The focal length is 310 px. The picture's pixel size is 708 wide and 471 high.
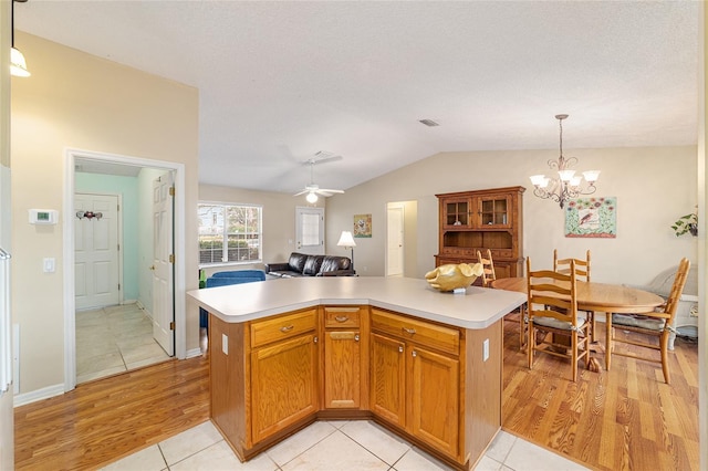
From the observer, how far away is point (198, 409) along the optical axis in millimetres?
2293

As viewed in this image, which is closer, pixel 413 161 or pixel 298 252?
pixel 413 161

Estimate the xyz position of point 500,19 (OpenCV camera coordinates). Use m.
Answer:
(0.93, -1.37, 1.95)

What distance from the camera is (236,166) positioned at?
555 centimetres

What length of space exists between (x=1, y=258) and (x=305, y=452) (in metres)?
1.72

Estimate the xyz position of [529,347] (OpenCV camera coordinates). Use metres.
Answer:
(1.69, 1.08, 2.97)

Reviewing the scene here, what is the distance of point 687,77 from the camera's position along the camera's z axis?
2.35m

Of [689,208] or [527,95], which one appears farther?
[689,208]

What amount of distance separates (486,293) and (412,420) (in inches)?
37.3

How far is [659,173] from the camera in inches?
157

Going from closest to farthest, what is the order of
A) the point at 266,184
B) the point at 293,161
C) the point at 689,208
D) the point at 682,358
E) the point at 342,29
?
the point at 342,29 < the point at 682,358 < the point at 689,208 < the point at 293,161 < the point at 266,184

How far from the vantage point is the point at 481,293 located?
212cm

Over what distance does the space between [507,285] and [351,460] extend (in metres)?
2.52

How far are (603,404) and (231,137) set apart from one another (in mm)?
4869

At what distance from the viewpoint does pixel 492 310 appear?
1.70m

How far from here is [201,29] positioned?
219 cm

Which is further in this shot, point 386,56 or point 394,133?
point 394,133

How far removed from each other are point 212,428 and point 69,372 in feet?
4.91

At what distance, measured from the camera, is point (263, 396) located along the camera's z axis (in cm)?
178

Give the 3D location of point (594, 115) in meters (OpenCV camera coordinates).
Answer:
(2.52, -1.26, 3.23)

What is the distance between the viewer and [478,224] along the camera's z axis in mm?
5156

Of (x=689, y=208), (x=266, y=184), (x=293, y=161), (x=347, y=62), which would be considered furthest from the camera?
(x=266, y=184)

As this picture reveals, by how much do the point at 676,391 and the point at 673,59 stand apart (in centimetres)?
256
